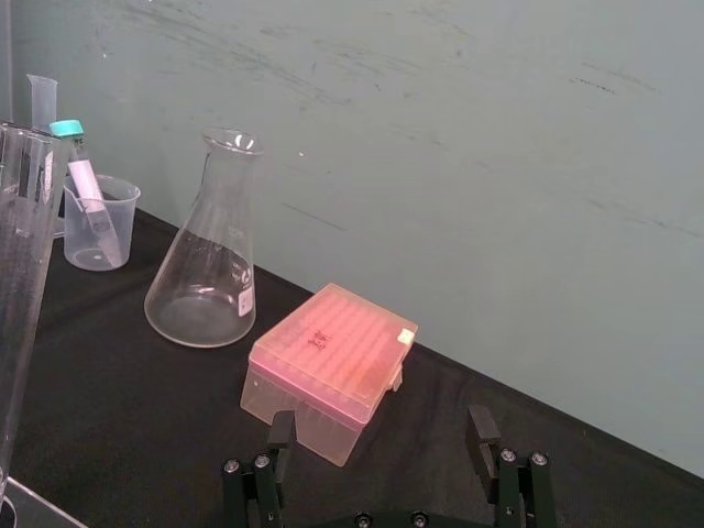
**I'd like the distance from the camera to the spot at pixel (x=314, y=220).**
708 mm.

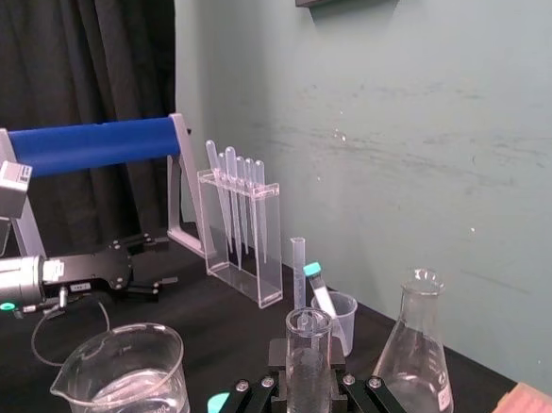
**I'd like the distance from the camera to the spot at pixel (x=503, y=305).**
652 mm.

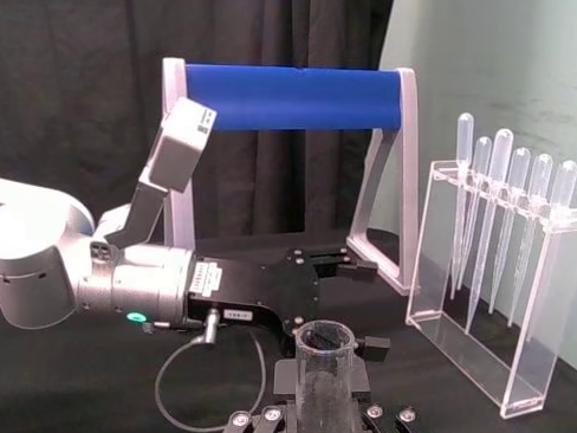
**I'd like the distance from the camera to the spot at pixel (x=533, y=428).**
390 mm.

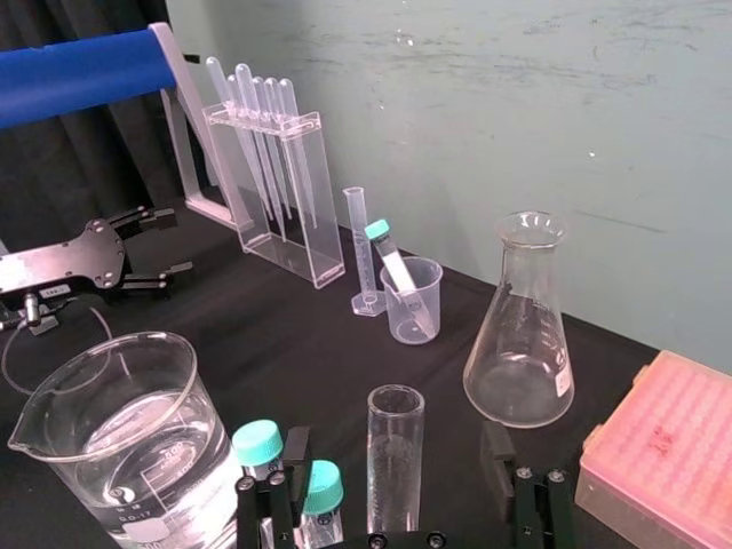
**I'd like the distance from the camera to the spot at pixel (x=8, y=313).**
379 mm.

